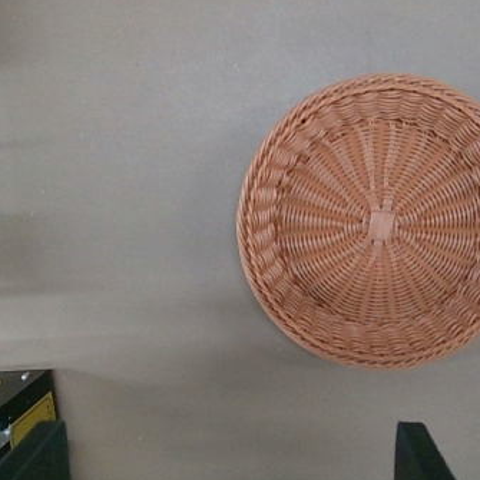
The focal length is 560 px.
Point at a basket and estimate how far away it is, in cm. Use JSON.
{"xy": [303, 159], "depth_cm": 58.5}
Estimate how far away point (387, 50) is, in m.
0.58
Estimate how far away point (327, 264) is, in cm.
60.4
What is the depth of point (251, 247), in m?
0.56
